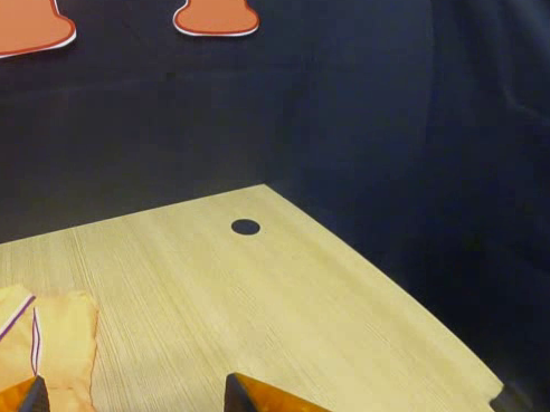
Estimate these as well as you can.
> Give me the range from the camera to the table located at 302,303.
The table located at 302,303 sits about 48.2 centimetres away.
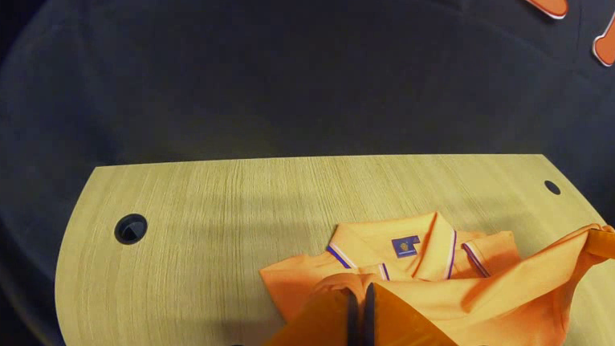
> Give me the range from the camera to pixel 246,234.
Pixel 246,234 sits about 30.6 centimetres away.
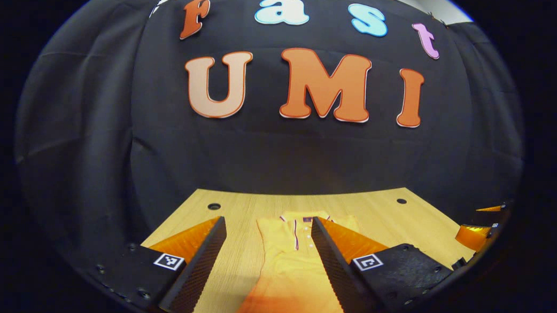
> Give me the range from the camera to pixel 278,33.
Pixel 278,33 sits about 51.8 centimetres away.
